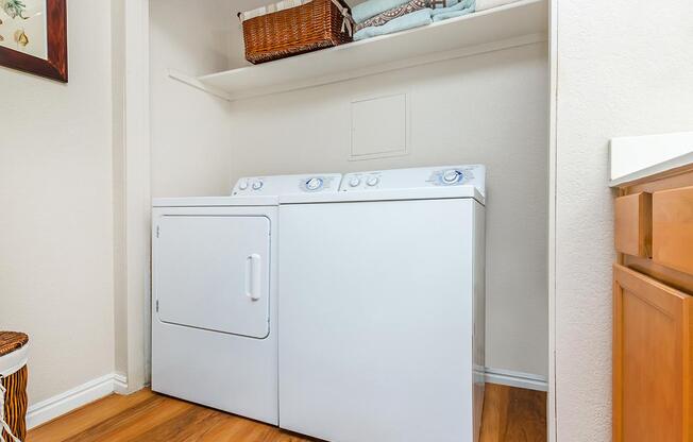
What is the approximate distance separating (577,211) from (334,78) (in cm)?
150

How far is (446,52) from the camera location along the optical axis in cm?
182

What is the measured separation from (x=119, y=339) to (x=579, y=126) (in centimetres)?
206

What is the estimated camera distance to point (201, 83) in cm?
216

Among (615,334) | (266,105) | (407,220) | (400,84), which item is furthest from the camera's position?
(266,105)

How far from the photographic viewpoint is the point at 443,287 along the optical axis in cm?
116

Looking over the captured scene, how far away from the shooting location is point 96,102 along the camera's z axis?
5.52 ft

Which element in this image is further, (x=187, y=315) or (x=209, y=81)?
(x=209, y=81)

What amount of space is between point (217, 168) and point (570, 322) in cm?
203

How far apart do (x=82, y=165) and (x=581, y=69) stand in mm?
1939

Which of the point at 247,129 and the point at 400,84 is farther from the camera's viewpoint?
the point at 247,129

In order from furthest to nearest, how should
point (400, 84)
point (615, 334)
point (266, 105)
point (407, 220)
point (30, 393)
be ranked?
point (266, 105), point (400, 84), point (30, 393), point (407, 220), point (615, 334)

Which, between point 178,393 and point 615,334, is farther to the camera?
point 178,393

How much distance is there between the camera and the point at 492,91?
1754 millimetres

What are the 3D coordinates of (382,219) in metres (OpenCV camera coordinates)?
(0.12, -0.01, 1.24)

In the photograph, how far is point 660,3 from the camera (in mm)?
966

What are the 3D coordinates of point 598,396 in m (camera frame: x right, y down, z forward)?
(0.69, 0.48, 1.01)

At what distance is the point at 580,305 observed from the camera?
102cm

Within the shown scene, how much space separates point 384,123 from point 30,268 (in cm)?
171

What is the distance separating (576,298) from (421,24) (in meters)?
1.25

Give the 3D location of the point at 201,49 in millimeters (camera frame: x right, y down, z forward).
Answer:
(-870, -1029, 2195)

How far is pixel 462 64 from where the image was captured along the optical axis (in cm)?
181

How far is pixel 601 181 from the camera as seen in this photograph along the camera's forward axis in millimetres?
1014
